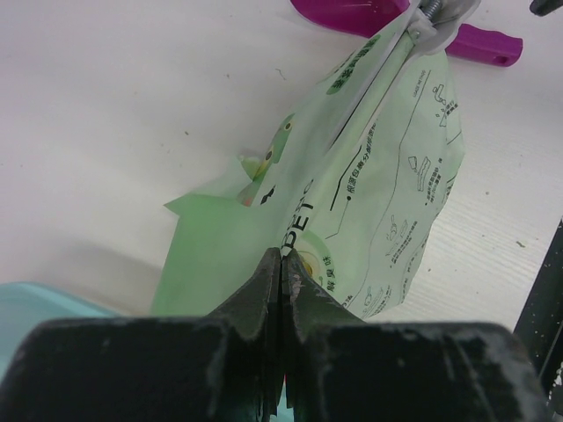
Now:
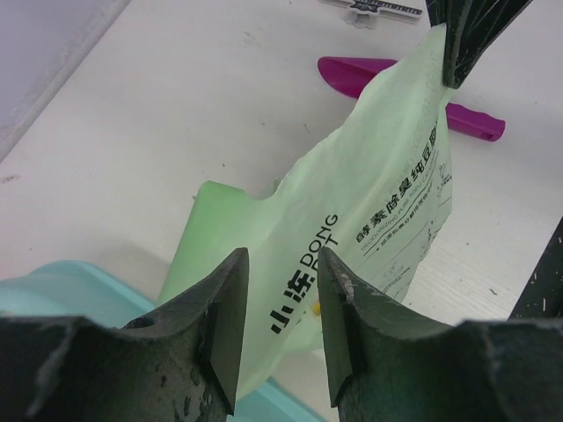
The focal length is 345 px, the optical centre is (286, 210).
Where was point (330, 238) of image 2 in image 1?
moved
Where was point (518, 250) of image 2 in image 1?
[545, 192]
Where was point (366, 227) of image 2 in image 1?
moved
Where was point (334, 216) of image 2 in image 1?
moved
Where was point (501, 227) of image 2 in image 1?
[524, 168]
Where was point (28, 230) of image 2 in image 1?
out of view
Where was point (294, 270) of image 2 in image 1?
moved
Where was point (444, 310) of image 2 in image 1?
[467, 272]
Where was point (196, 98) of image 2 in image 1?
[139, 53]
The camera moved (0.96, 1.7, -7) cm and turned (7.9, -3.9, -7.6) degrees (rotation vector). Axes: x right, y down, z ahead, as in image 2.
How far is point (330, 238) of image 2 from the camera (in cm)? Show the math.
Same point in image 1: it moved, so can't triangulate
Depth by eye ≈ 19.0 cm
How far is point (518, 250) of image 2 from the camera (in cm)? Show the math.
Same point in image 1: (545, 192)
Lens distortion: small
With the camera's turn undone = (545, 192) rotated by (-7.9, 3.9, 7.6) degrees = (583, 278)
Shift in x = 583 - 518 = 65 px
Pixels from centre = 583 - 286 = 297 px
Depth = (focal length · move right - pixels from centre · move ahead) / shift = (345 · 0.96 - 297 · (-7)) / 65 = (331.2 - (-2079)) / 65 = 2410.2 / 65 = 37.1 cm
